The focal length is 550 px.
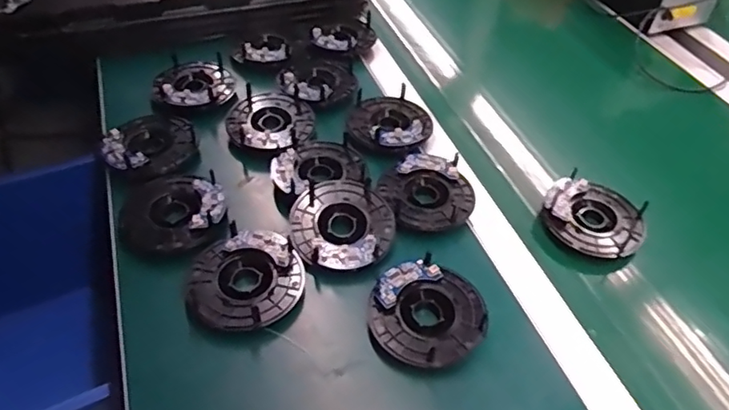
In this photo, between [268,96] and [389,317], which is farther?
[268,96]

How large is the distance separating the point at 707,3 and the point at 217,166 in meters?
0.770

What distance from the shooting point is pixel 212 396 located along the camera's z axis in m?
0.484

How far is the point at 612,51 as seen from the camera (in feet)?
3.238

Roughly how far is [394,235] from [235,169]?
209mm

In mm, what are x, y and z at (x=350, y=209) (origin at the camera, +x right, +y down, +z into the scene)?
(-14, 4, 564)

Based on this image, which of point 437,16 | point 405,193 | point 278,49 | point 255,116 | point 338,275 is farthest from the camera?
point 437,16

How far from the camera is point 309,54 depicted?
762mm

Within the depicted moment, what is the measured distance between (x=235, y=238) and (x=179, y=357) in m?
0.117

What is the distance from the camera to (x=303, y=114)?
2.210ft

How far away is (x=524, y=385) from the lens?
1.568 ft

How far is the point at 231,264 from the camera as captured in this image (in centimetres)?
51.5

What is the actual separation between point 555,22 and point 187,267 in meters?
0.948

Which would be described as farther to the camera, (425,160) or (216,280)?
(425,160)

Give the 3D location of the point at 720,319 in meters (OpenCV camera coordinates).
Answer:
(0.687, 0.220, 1.068)

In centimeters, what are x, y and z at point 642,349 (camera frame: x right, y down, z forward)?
(27.2, 14.2, 54.2)

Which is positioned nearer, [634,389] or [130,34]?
[634,389]

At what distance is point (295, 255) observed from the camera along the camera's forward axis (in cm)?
51.9

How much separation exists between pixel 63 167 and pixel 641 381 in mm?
827

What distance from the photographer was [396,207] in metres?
0.569

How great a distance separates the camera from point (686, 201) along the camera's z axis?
1109mm

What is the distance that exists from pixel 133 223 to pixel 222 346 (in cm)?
16.3

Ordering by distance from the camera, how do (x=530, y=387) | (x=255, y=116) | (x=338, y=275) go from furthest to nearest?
(x=255, y=116), (x=338, y=275), (x=530, y=387)
